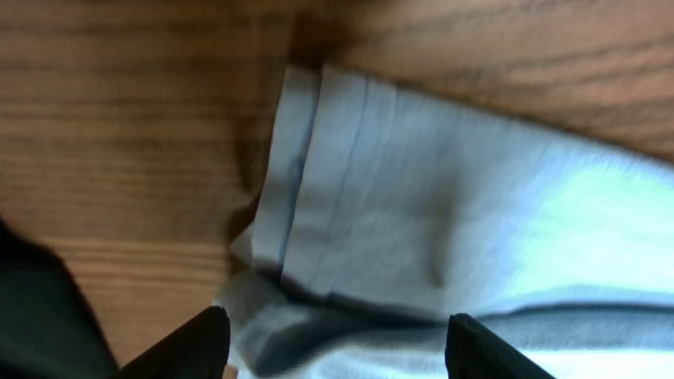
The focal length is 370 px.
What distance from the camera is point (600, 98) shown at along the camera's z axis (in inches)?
3.32

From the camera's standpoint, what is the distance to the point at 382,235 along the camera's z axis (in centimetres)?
10.4

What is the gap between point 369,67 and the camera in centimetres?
8.3

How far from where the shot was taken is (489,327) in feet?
0.391

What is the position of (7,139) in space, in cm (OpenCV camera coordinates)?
(-9.0, -1.4, 10.1)

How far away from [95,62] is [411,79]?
0.073 m

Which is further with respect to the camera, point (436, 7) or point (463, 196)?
point (463, 196)

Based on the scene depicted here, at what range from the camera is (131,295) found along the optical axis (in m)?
0.145

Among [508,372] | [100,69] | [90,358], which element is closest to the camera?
[508,372]

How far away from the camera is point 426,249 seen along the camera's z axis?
10.5 cm

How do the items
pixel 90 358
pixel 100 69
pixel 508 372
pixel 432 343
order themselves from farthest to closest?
1. pixel 90 358
2. pixel 432 343
3. pixel 100 69
4. pixel 508 372

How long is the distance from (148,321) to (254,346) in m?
0.069

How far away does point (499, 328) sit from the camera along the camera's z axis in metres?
0.119

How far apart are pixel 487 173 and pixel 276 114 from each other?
0.055 m

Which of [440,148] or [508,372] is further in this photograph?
[440,148]

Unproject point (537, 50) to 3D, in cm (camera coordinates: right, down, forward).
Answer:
(4.3, -3.0, 7.9)

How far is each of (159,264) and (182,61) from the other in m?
0.079

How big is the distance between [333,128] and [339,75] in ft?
0.042

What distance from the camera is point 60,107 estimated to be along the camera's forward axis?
0.094 meters

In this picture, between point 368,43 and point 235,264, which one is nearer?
point 368,43

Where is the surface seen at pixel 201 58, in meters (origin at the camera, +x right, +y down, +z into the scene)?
(-0.031, -0.030, 0.084)

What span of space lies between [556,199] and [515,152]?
0.73 inches

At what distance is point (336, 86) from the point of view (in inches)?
3.35
